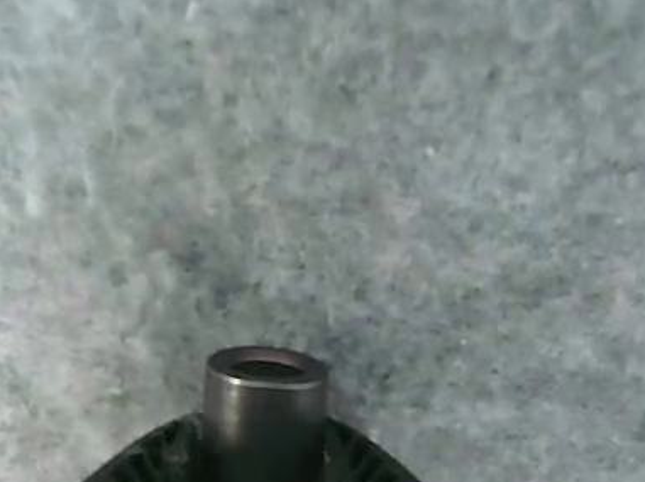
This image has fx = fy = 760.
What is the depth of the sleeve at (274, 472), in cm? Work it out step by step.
Physical size ≈ 1.9 cm
Endpoints: (200, 472), (325, 472)
Apparent size = 325 - 200 = 125 px
Depth = focal length × physical size / apparent size = 760 × 1.9 / 125 = 11.6 cm
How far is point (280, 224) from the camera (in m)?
0.119
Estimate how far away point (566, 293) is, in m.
0.120
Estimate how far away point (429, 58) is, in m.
0.112
